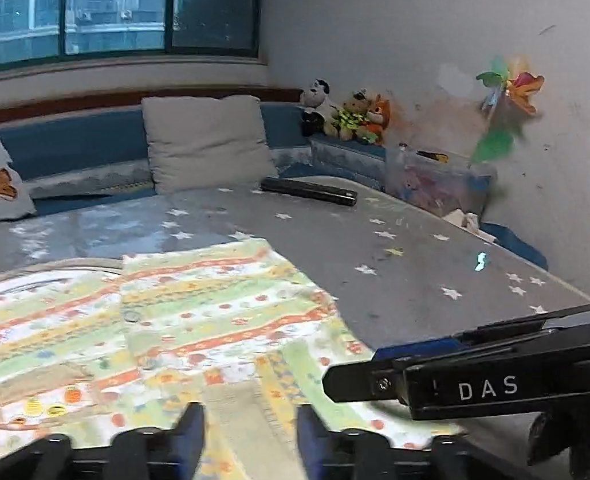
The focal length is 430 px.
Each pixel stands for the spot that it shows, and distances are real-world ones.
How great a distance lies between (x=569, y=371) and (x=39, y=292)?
16.20 inches

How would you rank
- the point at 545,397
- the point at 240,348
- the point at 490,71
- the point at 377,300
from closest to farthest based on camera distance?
the point at 545,397, the point at 240,348, the point at 377,300, the point at 490,71

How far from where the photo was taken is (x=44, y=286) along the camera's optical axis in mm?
364

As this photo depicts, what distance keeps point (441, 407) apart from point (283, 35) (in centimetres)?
292.2

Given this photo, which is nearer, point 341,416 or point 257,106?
point 341,416

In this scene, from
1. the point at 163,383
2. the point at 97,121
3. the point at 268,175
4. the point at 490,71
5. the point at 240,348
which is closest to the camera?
the point at 163,383

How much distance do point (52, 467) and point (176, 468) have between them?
1.12 inches

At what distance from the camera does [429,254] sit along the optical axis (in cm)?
52.4

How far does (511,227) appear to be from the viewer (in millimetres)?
1623

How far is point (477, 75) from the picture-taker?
1.622 metres

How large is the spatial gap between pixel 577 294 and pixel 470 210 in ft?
4.012

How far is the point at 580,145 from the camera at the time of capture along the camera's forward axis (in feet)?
4.276

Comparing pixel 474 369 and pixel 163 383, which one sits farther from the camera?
pixel 163 383

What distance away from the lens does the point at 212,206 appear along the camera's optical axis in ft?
2.027

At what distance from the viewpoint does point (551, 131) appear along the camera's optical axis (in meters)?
1.395

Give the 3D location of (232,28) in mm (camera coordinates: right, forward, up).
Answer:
(-402, 2776, 1542)

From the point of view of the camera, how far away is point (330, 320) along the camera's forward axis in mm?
322

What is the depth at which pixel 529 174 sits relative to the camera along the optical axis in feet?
4.987

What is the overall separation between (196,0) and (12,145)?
171.9cm

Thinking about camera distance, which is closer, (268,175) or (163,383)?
(163,383)

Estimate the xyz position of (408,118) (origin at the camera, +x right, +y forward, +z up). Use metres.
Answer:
(0.561, 1.990, 0.605)

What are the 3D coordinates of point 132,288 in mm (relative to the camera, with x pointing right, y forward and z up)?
(-150, 372, -42)

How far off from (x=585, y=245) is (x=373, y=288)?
54.69 inches
